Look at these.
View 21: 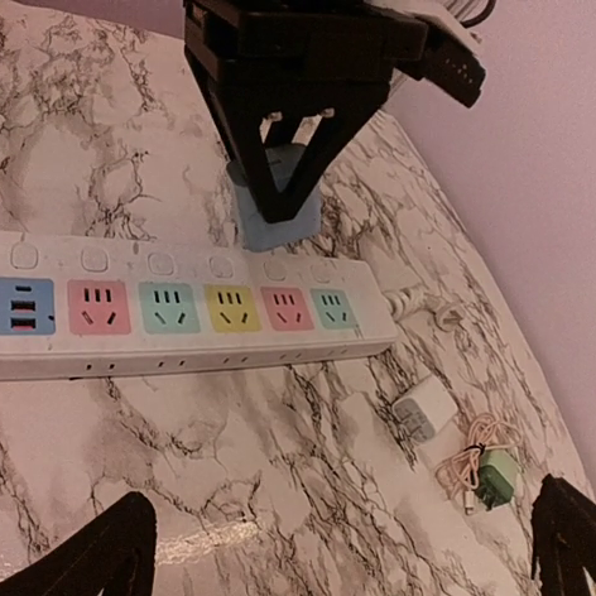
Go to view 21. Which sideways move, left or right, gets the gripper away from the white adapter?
left
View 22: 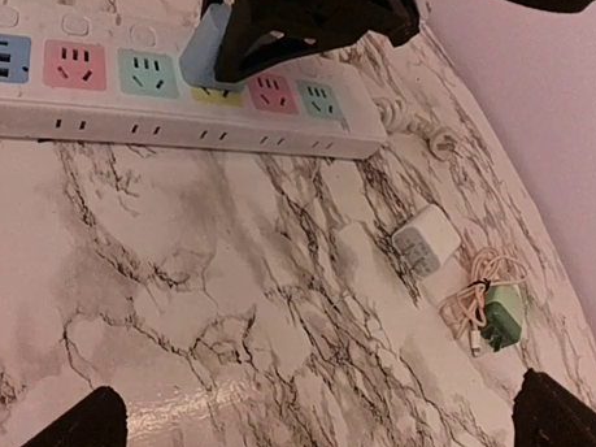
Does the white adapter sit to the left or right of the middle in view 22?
right
